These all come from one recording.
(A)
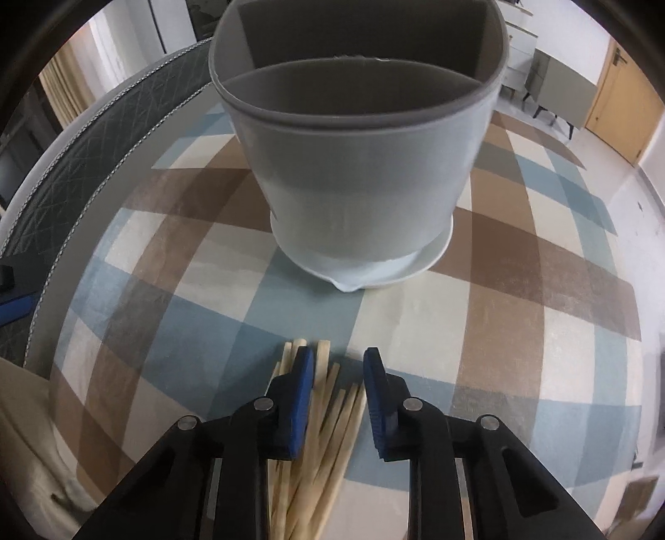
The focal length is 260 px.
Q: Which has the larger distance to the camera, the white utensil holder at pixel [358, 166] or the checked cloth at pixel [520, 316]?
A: The more distant is the checked cloth.
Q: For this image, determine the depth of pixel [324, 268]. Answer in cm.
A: It's roughly 13.0 centimetres from the lens.
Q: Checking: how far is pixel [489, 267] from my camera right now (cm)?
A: I'd say 14.9 centimetres.
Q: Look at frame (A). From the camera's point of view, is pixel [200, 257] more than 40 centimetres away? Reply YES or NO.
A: NO
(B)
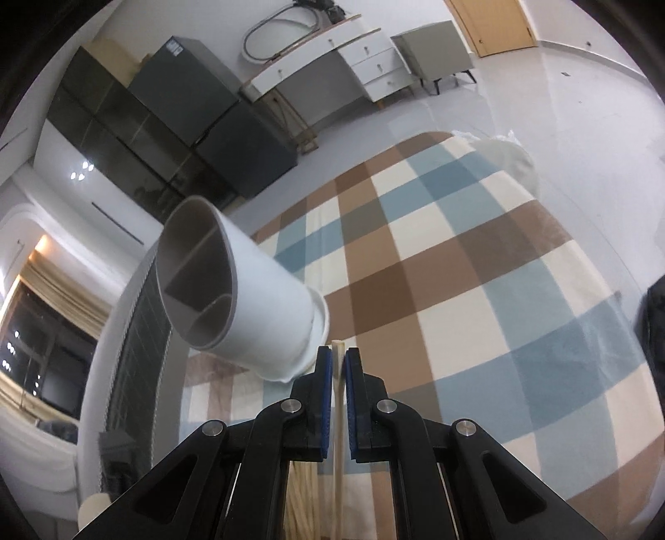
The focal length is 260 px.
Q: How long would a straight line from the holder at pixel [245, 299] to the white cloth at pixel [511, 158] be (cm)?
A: Approximately 61.1 centimetres.
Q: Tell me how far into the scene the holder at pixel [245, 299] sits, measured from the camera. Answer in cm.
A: The camera is 17.9 centimetres from the holder at pixel [245, 299].
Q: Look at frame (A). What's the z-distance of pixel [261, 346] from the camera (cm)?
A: It's about 13.5 centimetres away.
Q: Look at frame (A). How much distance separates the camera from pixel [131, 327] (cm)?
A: Roughly 14.3 centimetres.
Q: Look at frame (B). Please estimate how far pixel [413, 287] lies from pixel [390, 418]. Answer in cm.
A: Somewhere around 17.5 centimetres.
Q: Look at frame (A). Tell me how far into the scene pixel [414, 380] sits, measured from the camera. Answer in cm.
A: Depth: 12.3 centimetres.
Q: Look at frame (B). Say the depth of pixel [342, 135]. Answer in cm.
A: Close to 153.8 centimetres.
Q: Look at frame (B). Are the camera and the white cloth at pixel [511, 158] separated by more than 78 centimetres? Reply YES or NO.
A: NO
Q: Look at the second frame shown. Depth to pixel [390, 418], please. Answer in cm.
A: 7.0 centimetres.
